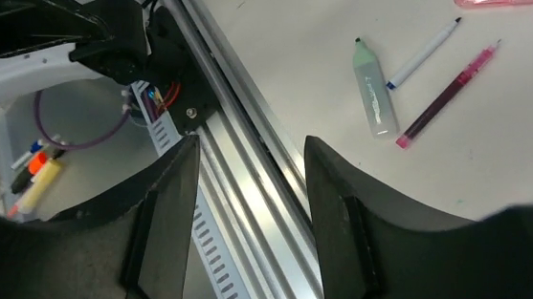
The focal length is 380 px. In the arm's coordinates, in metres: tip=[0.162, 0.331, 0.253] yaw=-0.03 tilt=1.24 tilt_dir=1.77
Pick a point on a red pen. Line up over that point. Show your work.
Red pen: at (486, 55)
Going straight down, the gripper lands at: (396, 181)
Error right in the picture ≈ 0.088 m
Error up in the picture ≈ 0.100 m
Picture right, in the arm's axes = (cos(yaw), sin(yaw)) = (cos(-0.03), sin(-0.03)) = (1.000, -0.030)
Picture up, in the arm's axes = (-sin(yaw), cos(yaw)) = (0.030, 1.000)
Move = error right × picture right + error up × picture up = 0.088 × (1.000, -0.030) + 0.100 × (0.030, 1.000) = (0.091, 0.097) m
New position = tip + move = (0.162, 0.331) + (0.091, 0.097) = (0.253, 0.428) m
Length of the move = √(0.091² + 0.097²) = 0.133 m
Already lined up (within 0.02 m)? 0.133 ≥ 0.02, so no
